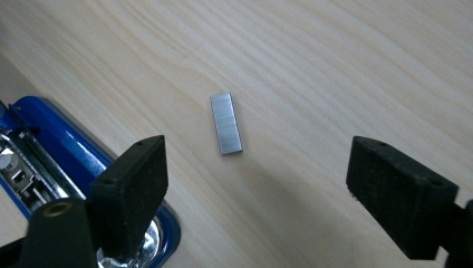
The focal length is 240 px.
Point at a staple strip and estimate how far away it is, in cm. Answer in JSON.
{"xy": [227, 124], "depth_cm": 14.3}
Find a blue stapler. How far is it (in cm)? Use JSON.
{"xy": [68, 151], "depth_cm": 14.2}
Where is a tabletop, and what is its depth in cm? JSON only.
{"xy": [347, 61], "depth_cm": 15.4}
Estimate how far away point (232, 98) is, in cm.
15.4
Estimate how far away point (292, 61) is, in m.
0.156
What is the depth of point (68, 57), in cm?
16.7
